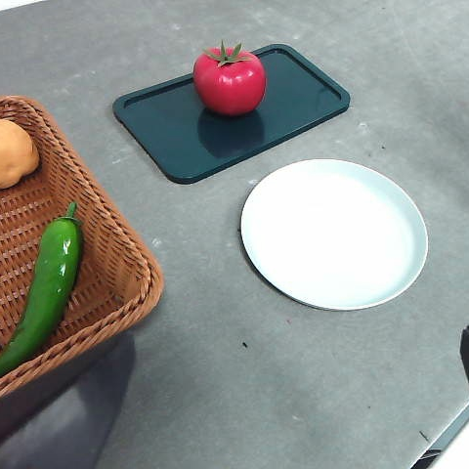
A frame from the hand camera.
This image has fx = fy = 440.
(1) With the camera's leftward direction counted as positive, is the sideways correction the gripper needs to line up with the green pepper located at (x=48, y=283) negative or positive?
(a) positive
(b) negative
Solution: a
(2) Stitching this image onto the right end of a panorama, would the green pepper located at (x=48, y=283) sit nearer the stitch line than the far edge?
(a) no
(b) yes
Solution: b
